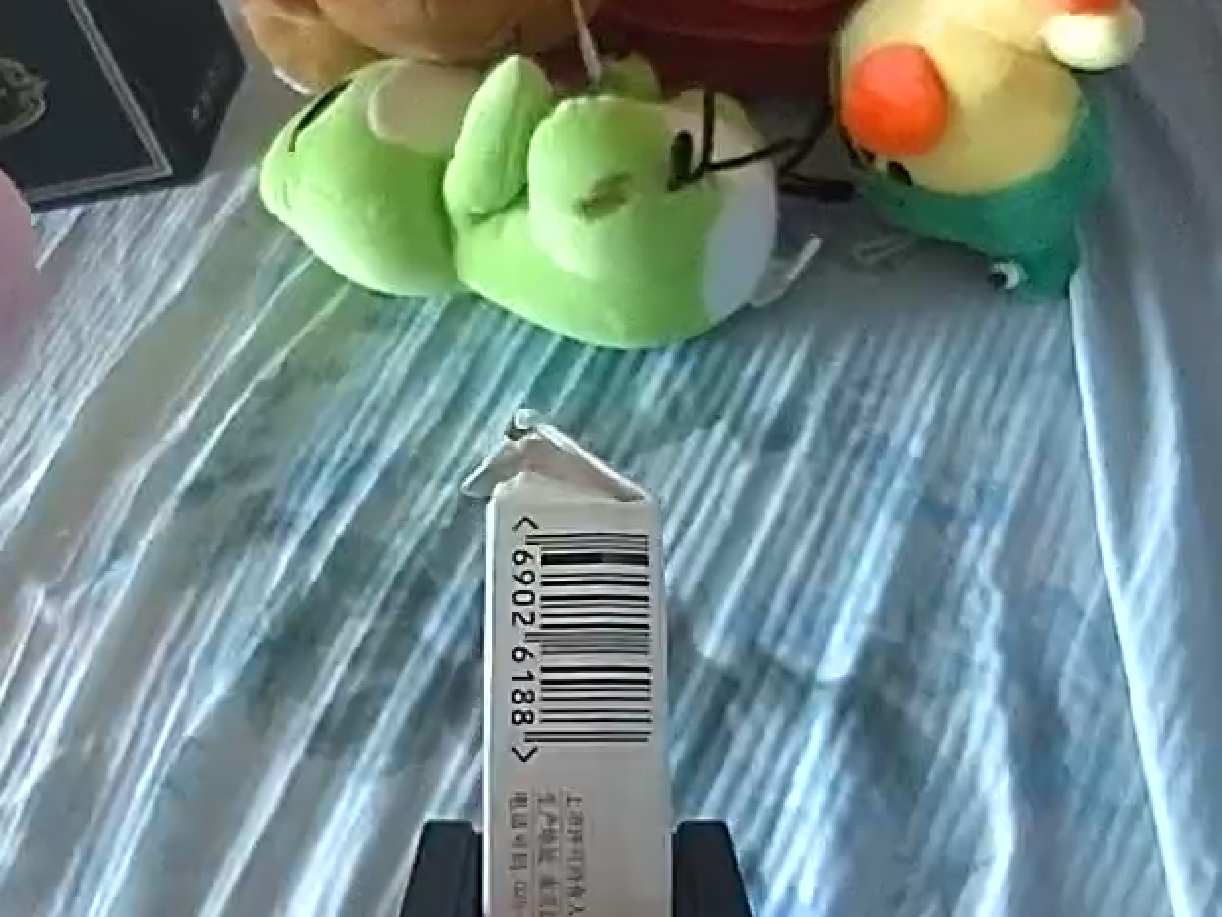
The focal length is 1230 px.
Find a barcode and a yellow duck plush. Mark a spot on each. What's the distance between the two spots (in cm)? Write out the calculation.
Barcode: pixel (597, 634), depth ≈ 11.4 cm
Yellow duck plush: pixel (994, 24), depth ≈ 38.6 cm
Difference in the image plane ≈ 23.1 cm
Depth difference = 38.6 - 11.4 = 27.2 cm
Distance = sqrt(difference in the image plane^2 + depth difference^2) = sqrt(23.1^2 + 27.2^2) = 35.7 cm
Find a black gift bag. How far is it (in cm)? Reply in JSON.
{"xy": [10, 24], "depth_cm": 51.0}
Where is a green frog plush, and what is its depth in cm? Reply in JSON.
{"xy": [542, 201], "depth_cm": 41.3}
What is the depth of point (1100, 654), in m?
0.40
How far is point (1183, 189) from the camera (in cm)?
49.6
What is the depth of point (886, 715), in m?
0.41
